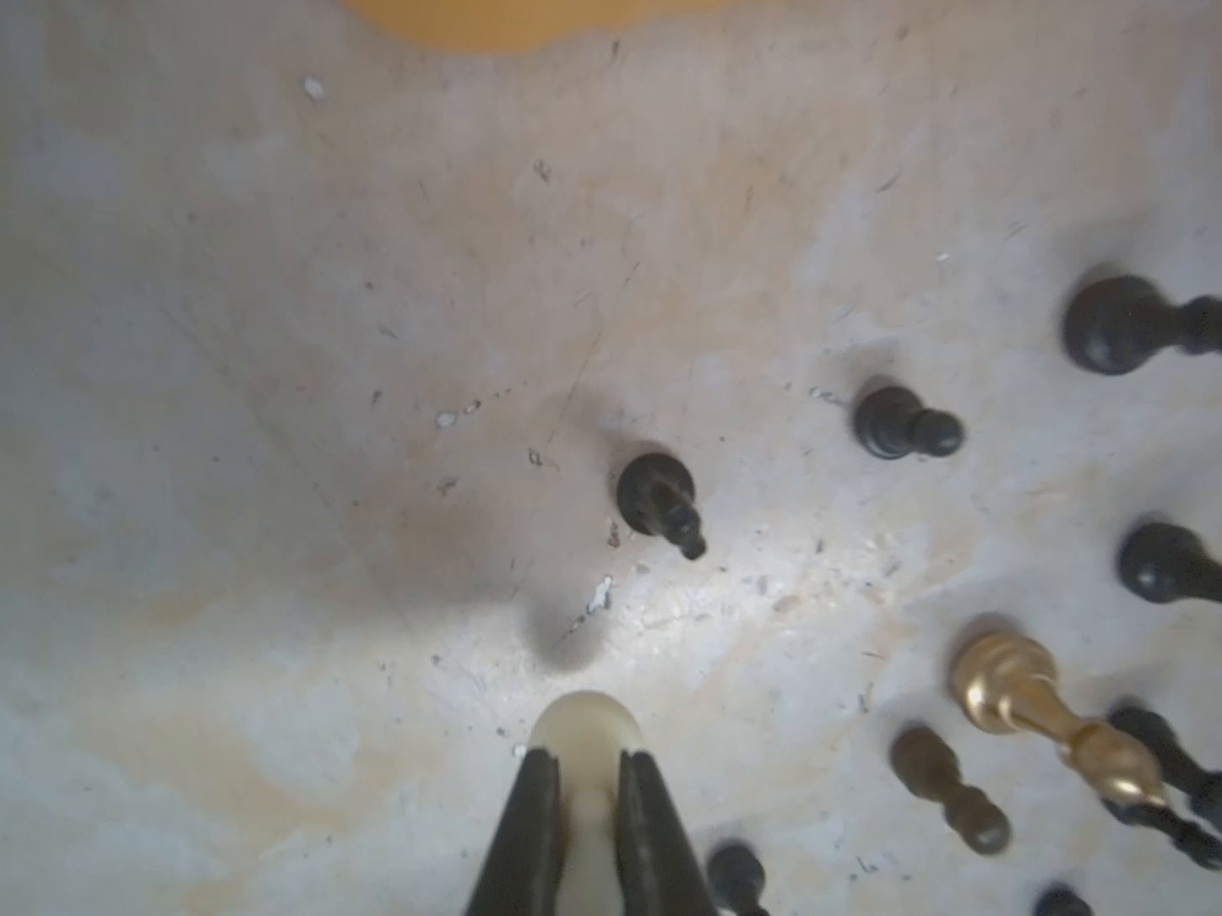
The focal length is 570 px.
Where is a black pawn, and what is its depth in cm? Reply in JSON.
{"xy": [898, 427], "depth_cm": 12.2}
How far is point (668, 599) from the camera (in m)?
0.134
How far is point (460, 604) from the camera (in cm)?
12.9
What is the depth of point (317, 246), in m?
0.112
